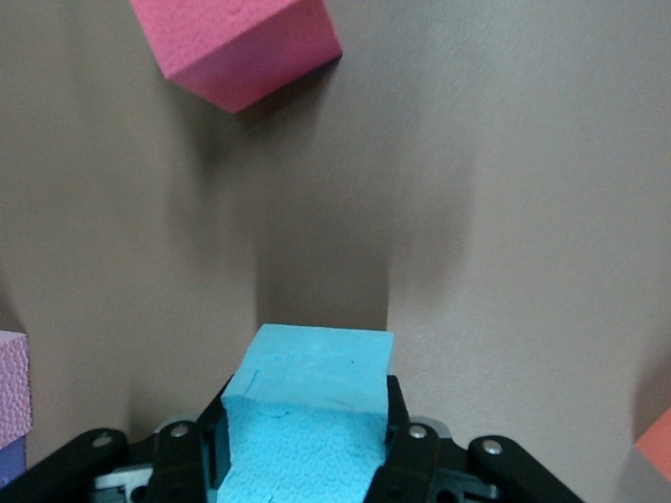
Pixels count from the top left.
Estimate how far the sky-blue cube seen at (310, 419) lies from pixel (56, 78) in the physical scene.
Approximately 21.1 cm.
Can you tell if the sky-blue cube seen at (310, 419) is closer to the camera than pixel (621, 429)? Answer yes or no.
Yes.
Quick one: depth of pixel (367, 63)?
Approximately 18.5 cm.
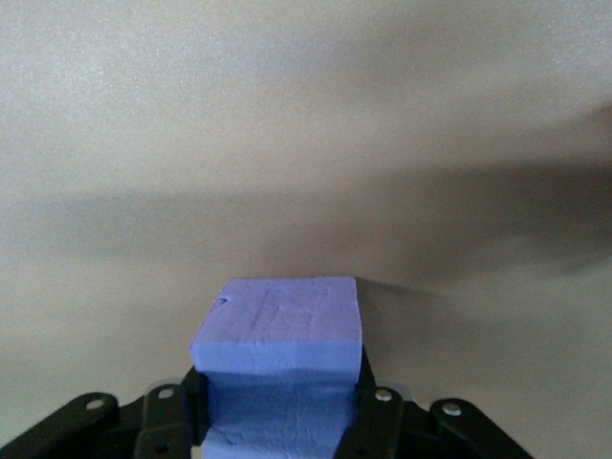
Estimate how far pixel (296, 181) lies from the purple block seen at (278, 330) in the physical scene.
Approximately 6.4 cm.
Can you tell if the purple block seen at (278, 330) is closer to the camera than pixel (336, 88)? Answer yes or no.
Yes.
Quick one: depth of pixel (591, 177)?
Approximately 14.9 cm.
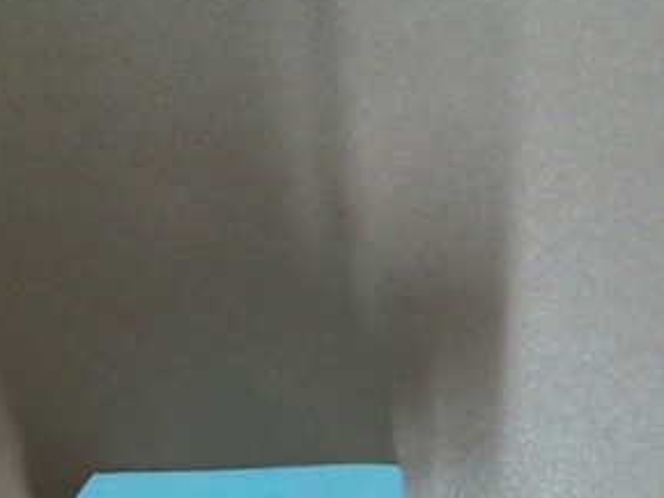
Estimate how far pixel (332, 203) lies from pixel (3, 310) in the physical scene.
Approximately 6.6 cm.
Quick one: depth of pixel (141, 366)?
Approximately 16.8 cm.
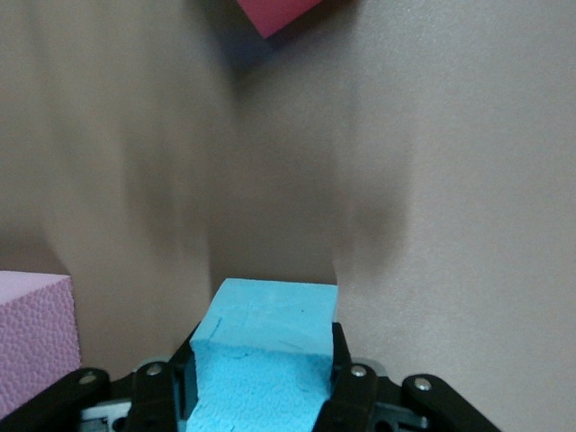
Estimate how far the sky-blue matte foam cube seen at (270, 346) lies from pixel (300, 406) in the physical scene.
Approximately 2.5 cm.
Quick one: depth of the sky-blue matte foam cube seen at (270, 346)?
Approximately 12.8 cm.
